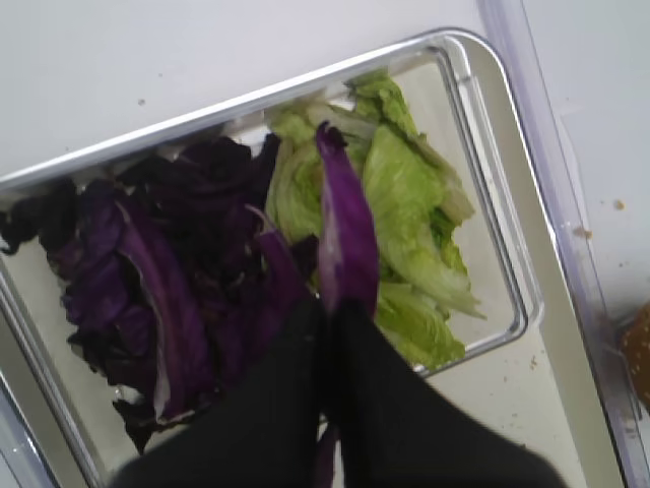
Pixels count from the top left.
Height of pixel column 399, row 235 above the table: 34mm
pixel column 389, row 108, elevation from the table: 17mm
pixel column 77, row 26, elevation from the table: 0mm
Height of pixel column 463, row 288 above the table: 38mm
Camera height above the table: 242mm
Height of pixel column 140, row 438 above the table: 23mm
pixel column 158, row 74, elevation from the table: 0mm
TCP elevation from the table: 126mm
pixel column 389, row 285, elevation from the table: 29mm
